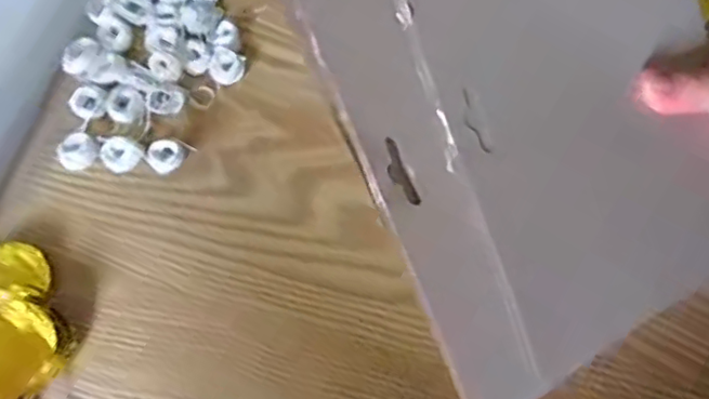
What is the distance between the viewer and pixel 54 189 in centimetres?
38.0

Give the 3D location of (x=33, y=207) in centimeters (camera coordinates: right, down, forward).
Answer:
(-18.2, 0.3, 37.8)

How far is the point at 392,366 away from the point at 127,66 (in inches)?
9.34

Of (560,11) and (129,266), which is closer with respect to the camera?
(560,11)

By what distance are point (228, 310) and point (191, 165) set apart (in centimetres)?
8.9

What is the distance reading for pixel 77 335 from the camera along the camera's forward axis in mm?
355

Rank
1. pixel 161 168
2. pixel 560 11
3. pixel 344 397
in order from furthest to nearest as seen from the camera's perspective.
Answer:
pixel 161 168 → pixel 344 397 → pixel 560 11

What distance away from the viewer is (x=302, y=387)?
0.34 metres

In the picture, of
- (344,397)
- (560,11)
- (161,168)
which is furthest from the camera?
(161,168)

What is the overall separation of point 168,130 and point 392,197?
0.20 meters

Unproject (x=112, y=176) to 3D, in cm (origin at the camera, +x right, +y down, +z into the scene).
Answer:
(-14.0, -1.4, 38.1)

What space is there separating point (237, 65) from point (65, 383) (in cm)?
19.6

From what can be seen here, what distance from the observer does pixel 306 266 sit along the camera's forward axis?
35.8 cm

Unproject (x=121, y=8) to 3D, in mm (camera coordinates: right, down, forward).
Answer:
(-144, -120, 400)

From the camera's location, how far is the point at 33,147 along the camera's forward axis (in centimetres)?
39.4

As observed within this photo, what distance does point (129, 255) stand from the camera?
369mm

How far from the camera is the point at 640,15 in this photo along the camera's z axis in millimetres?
289

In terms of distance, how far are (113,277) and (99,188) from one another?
53 mm

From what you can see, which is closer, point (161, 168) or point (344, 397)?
point (344, 397)

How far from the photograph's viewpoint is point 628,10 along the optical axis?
0.29 metres

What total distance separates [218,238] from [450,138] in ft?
0.58

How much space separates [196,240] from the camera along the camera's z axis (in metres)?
0.37
